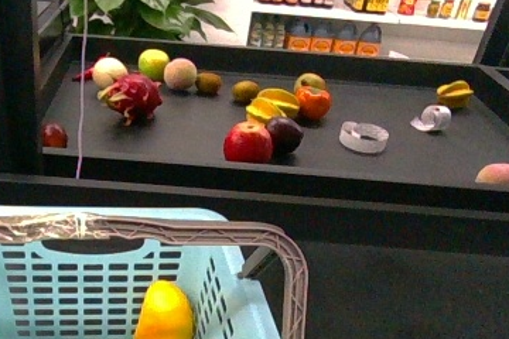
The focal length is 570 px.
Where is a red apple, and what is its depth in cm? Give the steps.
Position in the image: (249, 143)
Opposite edges: (225, 140), (272, 143)
Span in pixels = √((272 - 225)² + (143 - 140)²) = 47 px
Actual span ≈ 9.4 cm
Depth = focal length · actual span / span in pixels = 570 · 9.4 / 47 = 114.0 cm
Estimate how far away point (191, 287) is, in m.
0.650
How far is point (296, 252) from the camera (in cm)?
39.5
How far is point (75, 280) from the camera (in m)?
0.643
